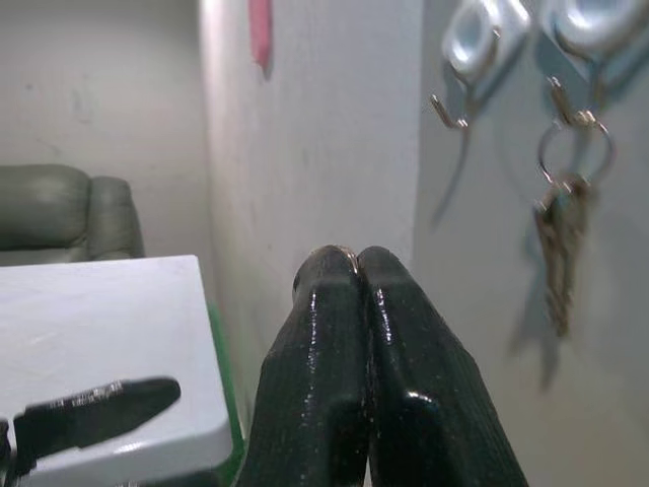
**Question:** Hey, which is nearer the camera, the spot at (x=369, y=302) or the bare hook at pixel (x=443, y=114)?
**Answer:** The spot at (x=369, y=302), it seems.

